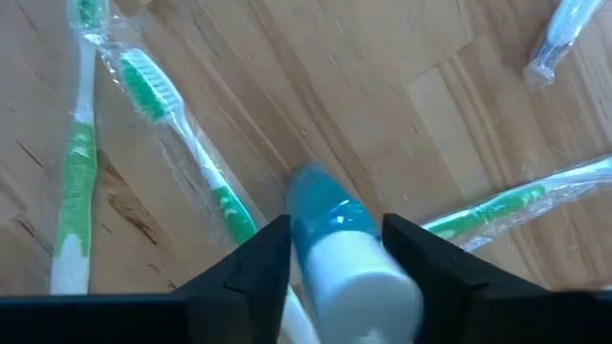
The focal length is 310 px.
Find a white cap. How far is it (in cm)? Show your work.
Pixel: (366, 297)
Edge pixels: (307, 288), (417, 286)
Apparent size = √((417 - 307)² + (288 - 286)²) = 110 px
True size ≈ 2.5 cm
Distance = focal length · true size / apparent size = 310 · 2.5 / 110 = 7.0 cm
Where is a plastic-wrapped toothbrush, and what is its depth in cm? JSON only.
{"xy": [540, 72], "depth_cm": 14.0}
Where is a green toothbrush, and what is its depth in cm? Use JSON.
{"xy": [73, 214], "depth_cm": 13.8}
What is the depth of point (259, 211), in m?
0.147
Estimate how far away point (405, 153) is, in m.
0.146
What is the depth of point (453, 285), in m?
0.063
